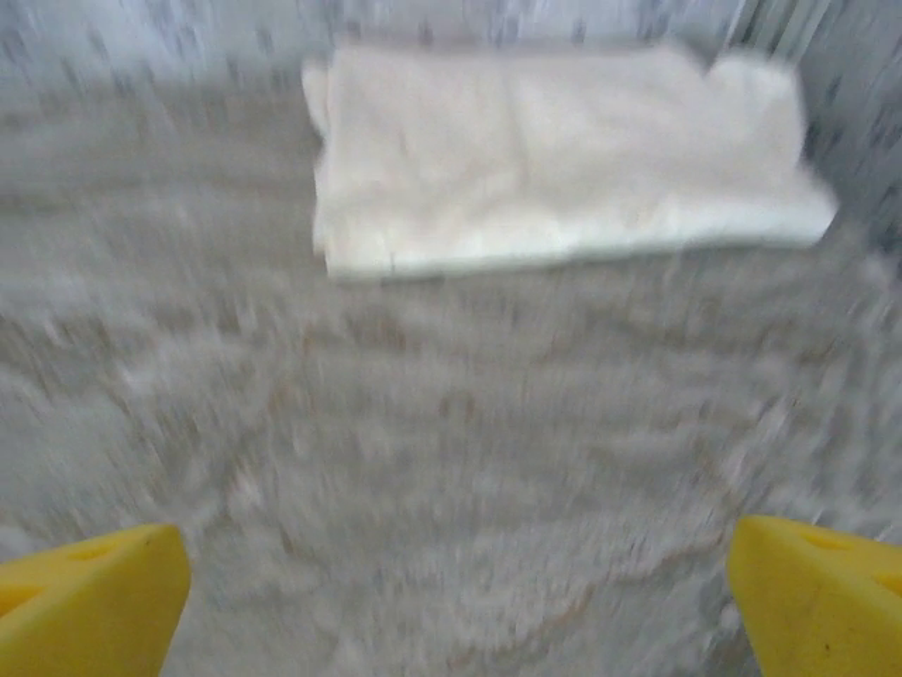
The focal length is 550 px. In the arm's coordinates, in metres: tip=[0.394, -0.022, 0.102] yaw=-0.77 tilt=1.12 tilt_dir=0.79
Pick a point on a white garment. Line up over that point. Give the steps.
White garment: at (468, 161)
Spot straight below the gripper: (451, 654)
Error right in the image ~ 0.011 m
Error up in the image ~ 0.239 m
Image right, in the arm's axes = (cos(yaw), sin(yaw)) = (cos(-0.77), sin(-0.77)) = (0.718, -0.696)
Image up, in the arm's axes = (-sin(yaw), cos(yaw)) = (0.696, 0.718)
Move = error right * image right + error up * image up = 0.011 * (0.718, -0.696) + 0.239 * (0.696, 0.718) = (0.174, 0.164) m
Goal = tip + move = (0.394, -0.022) + (0.174, 0.164) = (0.568, 0.142) m
Length of the move = sqrt(0.174**2 + 0.164**2) = 0.239 m
Lined up before moving (within 0.02 m)? 0.239 >= 0.02, so no
